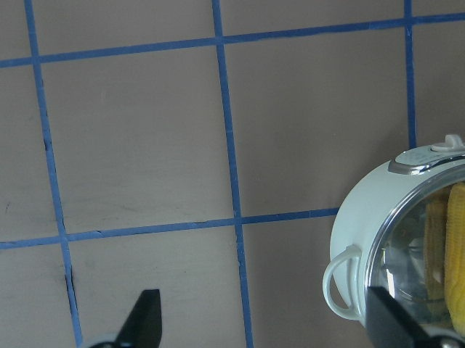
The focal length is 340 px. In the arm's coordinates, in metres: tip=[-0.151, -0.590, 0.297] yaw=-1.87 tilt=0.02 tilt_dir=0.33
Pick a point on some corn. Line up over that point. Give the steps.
Corn: at (454, 260)
Going straight down, the gripper lands at: (246, 197)
Offset right in the picture ≈ 0.235 m
Offset up in the picture ≈ -0.063 m
Picture right, in the arm's axes = (cos(yaw), sin(yaw)) = (cos(-1.87), sin(-1.87)) = (-0.295, -0.956)
Picture up, in the arm's axes = (-sin(yaw), cos(yaw)) = (0.956, -0.295)
Move = offset right · picture right + offset up · picture up = 0.235 · (-0.295, -0.956) + (-0.063) · (0.956, -0.295) = (-0.130, -0.206) m
Goal = tip + move = (-0.151, -0.590) + (-0.130, -0.206) = (-0.281, -0.796) m
Distance to move = √((-0.130)² + (-0.206)²) = 0.244 m
Already lined up (within 0.02 m)? 0.244 ≥ 0.02, so no
